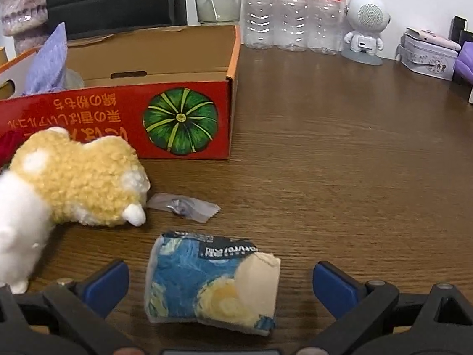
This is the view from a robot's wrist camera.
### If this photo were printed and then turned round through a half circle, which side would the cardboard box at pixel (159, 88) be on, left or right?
Right

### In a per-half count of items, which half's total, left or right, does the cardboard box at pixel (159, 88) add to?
Left

